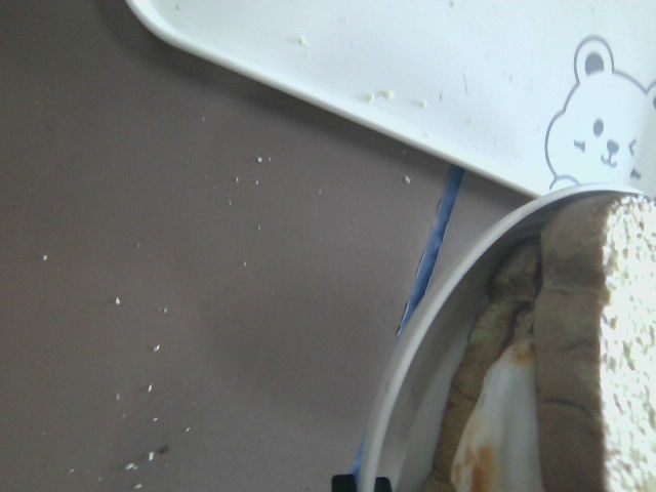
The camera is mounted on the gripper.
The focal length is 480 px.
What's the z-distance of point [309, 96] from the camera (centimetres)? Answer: 22.7
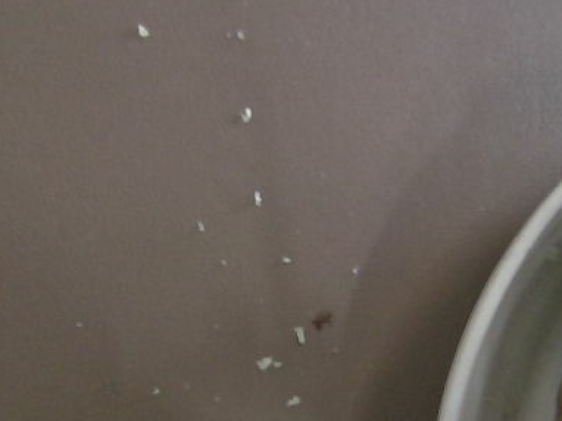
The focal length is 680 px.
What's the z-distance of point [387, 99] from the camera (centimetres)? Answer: 16.0
